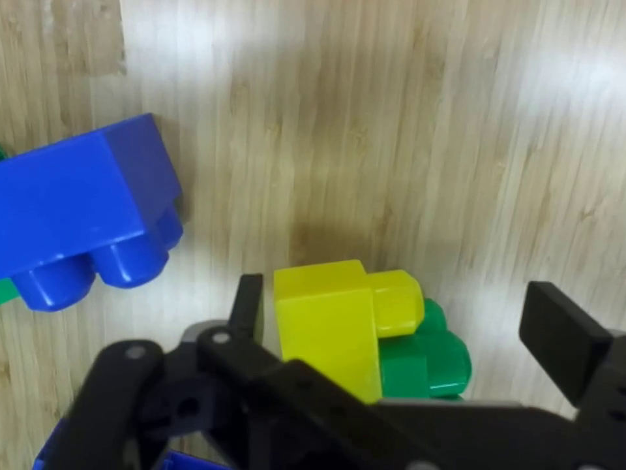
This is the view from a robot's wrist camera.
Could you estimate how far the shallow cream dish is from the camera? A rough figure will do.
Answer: Shallow cream dish not visible.
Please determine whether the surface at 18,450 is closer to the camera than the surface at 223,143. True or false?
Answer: False.
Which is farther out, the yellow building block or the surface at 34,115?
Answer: The surface at 34,115.
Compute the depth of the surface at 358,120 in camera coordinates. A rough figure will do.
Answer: 21 cm.
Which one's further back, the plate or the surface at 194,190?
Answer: Not in the image.
